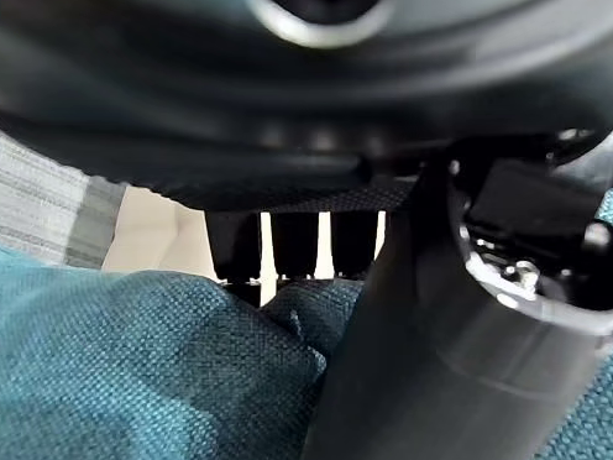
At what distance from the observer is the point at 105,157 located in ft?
0.208

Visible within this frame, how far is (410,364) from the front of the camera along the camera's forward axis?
0.068m

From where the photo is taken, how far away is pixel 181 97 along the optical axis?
0.054m

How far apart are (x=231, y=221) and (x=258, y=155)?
4.4 cm

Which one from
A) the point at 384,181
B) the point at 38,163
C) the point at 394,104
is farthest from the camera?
the point at 38,163

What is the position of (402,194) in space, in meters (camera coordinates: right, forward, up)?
(0.021, 0.080, 0.008)

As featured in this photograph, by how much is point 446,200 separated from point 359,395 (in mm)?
45

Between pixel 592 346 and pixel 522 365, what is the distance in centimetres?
1.1

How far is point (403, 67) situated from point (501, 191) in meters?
0.028

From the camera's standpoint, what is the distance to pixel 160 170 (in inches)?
2.54

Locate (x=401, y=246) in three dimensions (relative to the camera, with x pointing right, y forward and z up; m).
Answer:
(0.018, 0.071, -0.003)

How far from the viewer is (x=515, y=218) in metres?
0.064

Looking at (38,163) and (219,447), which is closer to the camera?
(219,447)

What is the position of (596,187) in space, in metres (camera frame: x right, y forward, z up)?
(0.048, 0.059, 0.007)

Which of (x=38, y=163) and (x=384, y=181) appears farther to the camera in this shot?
(x=38, y=163)

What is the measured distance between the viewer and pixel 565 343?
0.184 feet

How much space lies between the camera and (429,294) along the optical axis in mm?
63

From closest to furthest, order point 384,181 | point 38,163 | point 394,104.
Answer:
point 394,104 < point 384,181 < point 38,163

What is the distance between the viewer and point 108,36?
1.93 inches

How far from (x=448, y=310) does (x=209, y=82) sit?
0.050 m

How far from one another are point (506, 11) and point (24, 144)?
0.073 meters

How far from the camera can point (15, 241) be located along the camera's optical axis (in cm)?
64.6
